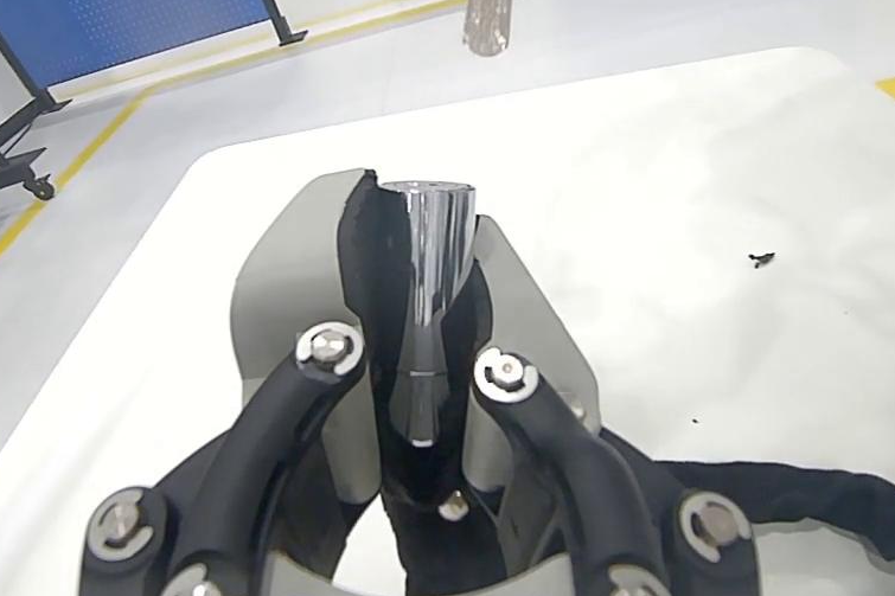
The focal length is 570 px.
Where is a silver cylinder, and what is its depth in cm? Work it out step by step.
Location: (439, 210)
Edge pixels: (430, 182), (435, 439)
Size in the image = √((435 − 430)² + (439 − 182)²) = 257 px
Physical size ≈ 4.7 cm
Depth = focal length × physical size / size in the image = 570 × 4.7 / 257 = 10.4 cm
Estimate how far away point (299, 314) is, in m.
0.090
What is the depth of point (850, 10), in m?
1.701
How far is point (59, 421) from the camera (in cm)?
32.4
